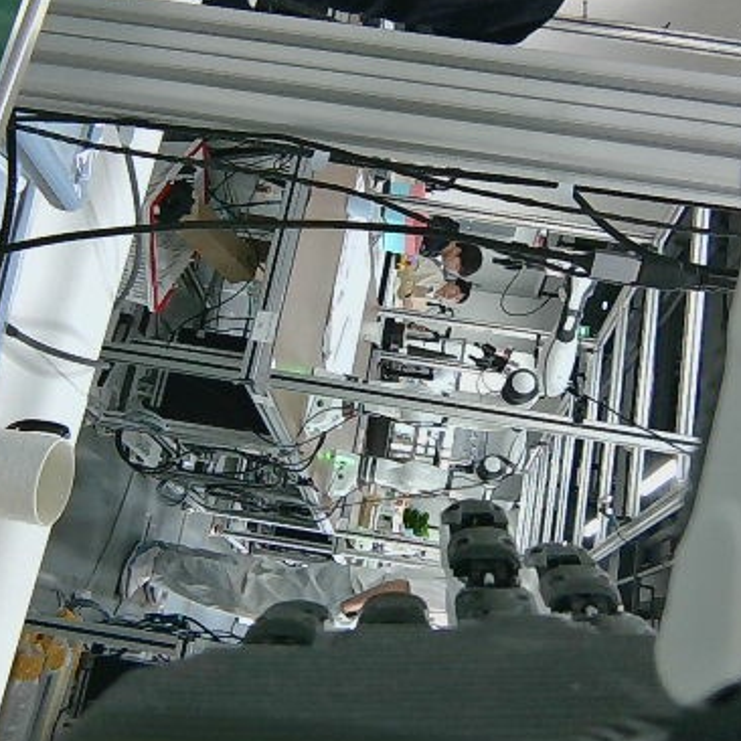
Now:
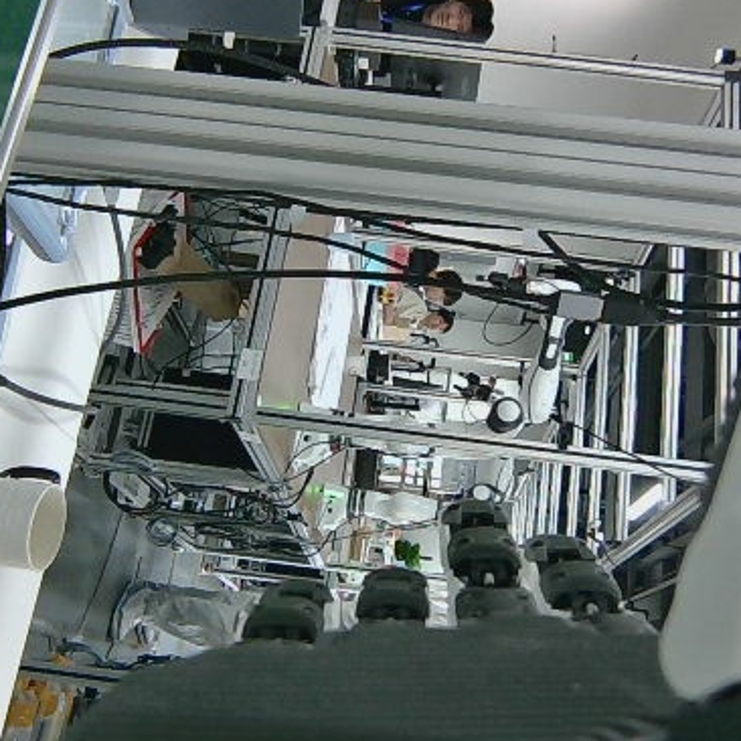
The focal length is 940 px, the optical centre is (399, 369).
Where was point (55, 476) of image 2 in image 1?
[64, 431]
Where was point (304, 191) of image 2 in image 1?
[323, 135]
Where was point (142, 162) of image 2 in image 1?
[155, 100]
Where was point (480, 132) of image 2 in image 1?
[509, 77]
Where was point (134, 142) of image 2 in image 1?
[150, 78]
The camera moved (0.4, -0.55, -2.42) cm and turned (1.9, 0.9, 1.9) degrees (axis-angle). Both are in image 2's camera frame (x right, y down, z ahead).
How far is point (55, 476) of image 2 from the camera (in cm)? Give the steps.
Same point in image 1: (64, 431)
Lens distortion: small
Corrected for the turn = (64, 431) rotated by (-1.9, -0.9, -1.9) degrees = (49, 474)
Shift in x = 49 - 55 = -6 px, too small to triangulate
Estimated depth ≈ 94.5 cm
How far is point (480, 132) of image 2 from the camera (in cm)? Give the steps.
Same point in image 1: (509, 77)
Lens distortion: small
Corrected for the turn = (509, 77) rotated by (-1.9, -0.9, -1.9) degrees = (484, 108)
Shift in y = 108 - 132 = -24 px
Pixels from centre = 108 - 369 = -261 px
Depth = (focal length × move down - pixels from centre × move ahead) / shift = (940 × (-0.55) - (-261) × (-2.42)) / (-24) = (-517 - 631.62) / (-24) = -1148.62 / (-24) = 47.9 cm
